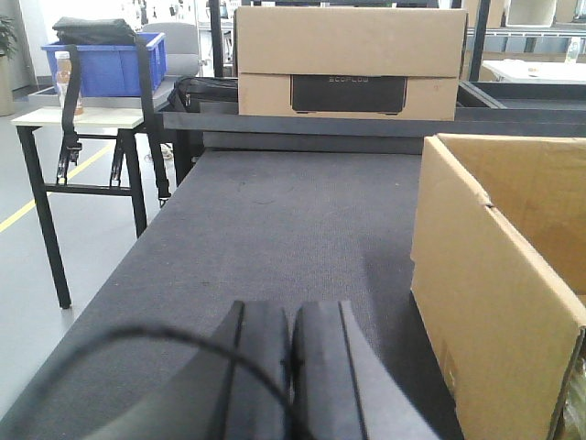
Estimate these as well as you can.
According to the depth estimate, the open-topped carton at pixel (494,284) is 29.5cm from the camera.
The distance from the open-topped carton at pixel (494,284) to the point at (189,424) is 27.6cm.
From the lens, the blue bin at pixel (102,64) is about 139.9cm away.
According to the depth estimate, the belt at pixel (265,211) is 74.3cm from the camera.
